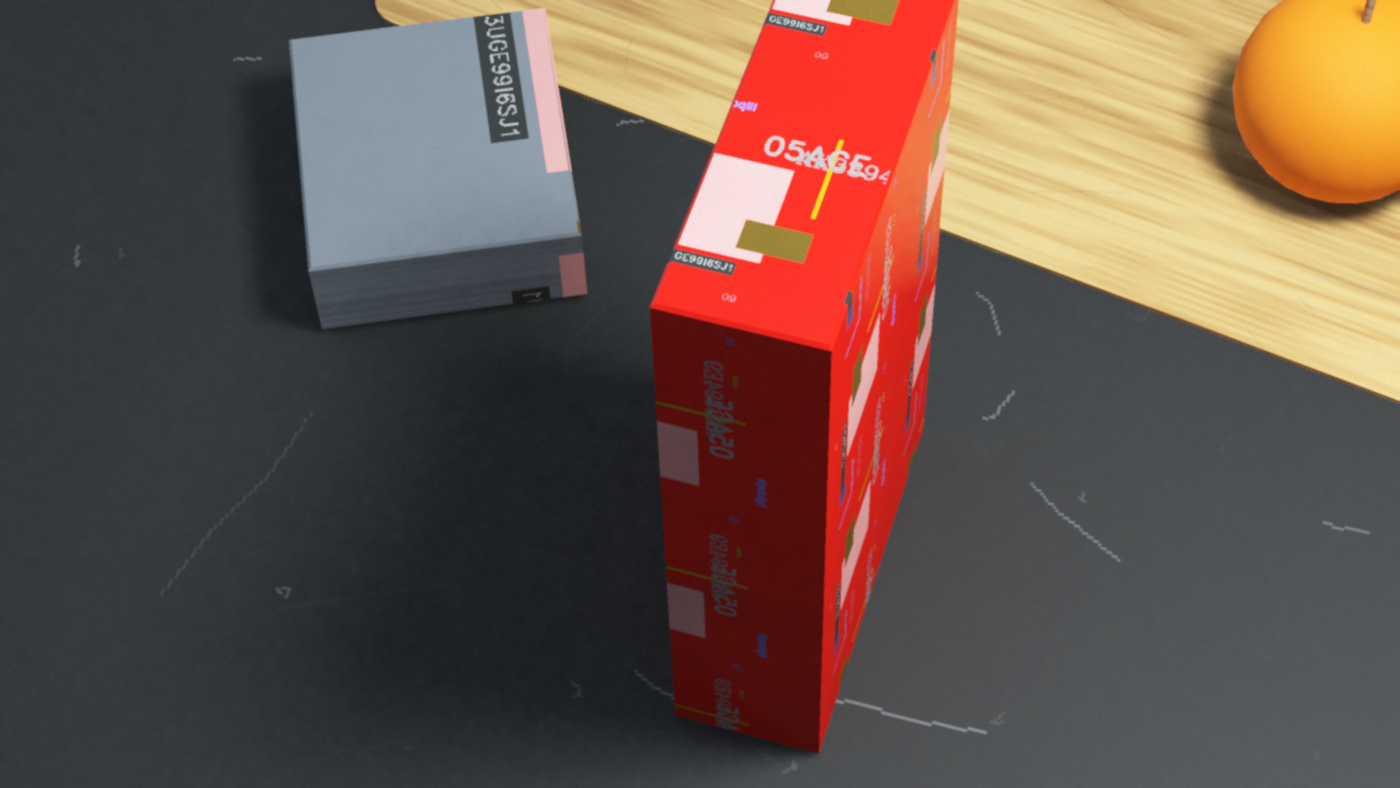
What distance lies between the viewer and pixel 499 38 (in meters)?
0.74

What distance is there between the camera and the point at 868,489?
616 mm

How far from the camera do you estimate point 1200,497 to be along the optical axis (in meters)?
0.69

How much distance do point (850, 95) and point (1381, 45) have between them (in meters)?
0.21

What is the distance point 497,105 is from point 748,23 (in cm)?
9.0

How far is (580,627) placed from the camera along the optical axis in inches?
26.30

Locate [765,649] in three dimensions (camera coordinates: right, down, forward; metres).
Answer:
(0.015, 0.058, 0.612)

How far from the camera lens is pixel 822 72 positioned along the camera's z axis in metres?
0.55

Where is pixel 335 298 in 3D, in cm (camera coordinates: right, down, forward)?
(-9.6, -2.5, 70.9)

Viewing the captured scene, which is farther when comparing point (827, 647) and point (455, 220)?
point (455, 220)

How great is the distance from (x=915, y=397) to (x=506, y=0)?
0.658 feet

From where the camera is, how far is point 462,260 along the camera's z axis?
704mm

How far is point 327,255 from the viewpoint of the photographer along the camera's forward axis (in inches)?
27.56

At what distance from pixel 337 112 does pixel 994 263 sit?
18.2cm

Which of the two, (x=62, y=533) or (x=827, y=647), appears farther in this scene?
(x=62, y=533)

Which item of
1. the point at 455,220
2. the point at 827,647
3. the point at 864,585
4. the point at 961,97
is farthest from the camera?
the point at 961,97

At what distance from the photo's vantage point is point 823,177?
1.747ft

